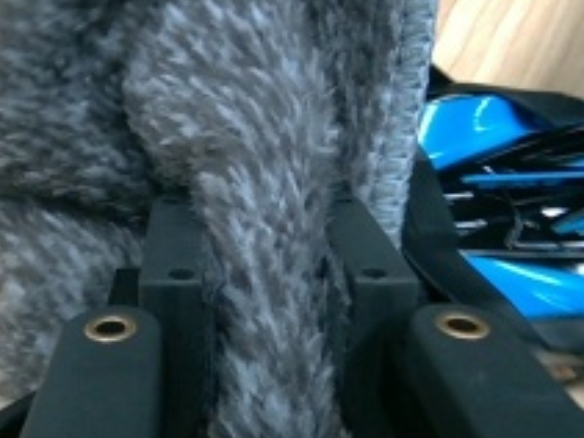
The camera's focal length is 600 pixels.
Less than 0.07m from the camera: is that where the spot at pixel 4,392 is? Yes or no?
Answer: No.
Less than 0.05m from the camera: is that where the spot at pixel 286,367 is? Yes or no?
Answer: No.
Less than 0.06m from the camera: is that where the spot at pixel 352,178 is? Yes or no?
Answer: No.
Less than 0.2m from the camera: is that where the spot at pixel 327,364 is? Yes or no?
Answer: Yes.
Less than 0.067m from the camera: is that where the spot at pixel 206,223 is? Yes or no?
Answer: No.
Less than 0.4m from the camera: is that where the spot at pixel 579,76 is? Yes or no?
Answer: Yes.
